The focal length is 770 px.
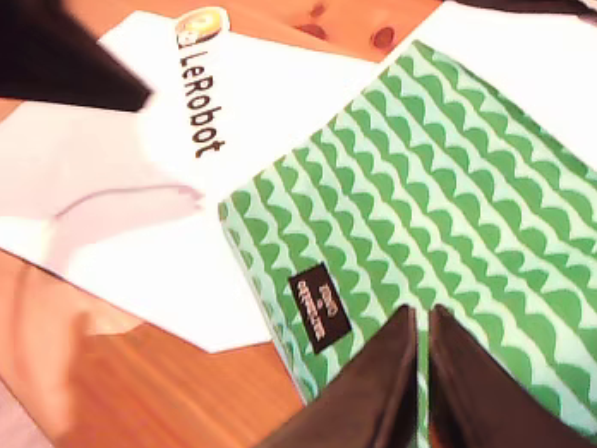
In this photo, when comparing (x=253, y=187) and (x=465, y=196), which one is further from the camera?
(x=253, y=187)

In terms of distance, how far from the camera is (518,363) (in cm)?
26.4

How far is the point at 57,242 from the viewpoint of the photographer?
0.462 metres

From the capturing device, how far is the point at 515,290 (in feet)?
0.936

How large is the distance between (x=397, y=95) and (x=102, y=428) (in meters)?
0.206

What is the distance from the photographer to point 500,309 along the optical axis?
0.922ft

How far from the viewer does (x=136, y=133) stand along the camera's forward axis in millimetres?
510

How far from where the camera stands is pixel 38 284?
446 millimetres

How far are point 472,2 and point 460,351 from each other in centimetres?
42.8

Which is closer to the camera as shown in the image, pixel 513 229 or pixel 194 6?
pixel 513 229

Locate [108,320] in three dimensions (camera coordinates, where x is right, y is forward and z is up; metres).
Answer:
(-0.093, 0.413, -0.047)

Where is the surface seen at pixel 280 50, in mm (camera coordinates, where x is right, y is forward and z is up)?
(-13, 526, 117)

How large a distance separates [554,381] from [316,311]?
11.2 centimetres

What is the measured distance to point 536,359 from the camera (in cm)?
26.2

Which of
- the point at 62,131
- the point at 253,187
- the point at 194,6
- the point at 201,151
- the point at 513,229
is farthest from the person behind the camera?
the point at 194,6

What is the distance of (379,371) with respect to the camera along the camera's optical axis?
0.104m

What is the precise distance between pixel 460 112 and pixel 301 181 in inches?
3.64

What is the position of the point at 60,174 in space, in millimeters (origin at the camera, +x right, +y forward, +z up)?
(-144, 504, 32)

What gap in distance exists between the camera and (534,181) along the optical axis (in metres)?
0.321

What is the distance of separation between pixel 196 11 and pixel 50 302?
0.856ft

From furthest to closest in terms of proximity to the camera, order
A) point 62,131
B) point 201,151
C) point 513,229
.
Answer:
point 62,131, point 201,151, point 513,229

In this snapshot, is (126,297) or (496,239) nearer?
(496,239)

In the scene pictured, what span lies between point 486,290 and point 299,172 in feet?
0.472
